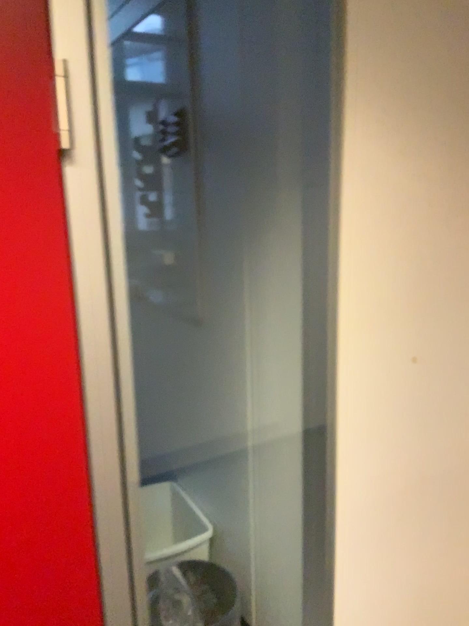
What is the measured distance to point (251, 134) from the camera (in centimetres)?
135

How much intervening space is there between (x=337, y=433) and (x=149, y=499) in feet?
4.26

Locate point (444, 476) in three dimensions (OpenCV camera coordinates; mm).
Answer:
(549, 444, 1374)

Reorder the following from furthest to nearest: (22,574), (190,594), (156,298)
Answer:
(156,298) → (190,594) → (22,574)

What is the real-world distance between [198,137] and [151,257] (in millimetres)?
564

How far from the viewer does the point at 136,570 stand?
0.95 m

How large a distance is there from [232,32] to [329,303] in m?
0.79

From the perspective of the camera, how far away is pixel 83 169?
783 millimetres

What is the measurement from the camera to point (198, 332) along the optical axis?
5.81ft

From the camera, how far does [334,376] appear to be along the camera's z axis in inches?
44.0

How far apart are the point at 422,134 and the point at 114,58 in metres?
1.36

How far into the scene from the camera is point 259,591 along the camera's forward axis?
64.2 inches

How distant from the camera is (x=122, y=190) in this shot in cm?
215

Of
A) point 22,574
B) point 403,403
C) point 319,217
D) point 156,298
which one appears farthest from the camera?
point 156,298

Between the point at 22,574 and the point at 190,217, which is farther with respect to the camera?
the point at 190,217

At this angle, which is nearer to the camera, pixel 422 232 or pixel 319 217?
pixel 319 217

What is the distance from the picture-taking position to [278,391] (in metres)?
1.39

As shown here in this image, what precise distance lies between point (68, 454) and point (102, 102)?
55 cm

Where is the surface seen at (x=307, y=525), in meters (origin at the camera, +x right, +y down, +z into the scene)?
(0.17, 0.51, 1.22)

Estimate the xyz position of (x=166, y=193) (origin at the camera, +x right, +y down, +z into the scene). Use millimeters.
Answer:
(-231, -387, 1810)

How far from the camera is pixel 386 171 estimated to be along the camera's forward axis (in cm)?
110

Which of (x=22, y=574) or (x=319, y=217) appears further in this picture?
(x=319, y=217)

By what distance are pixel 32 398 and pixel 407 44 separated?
977 mm
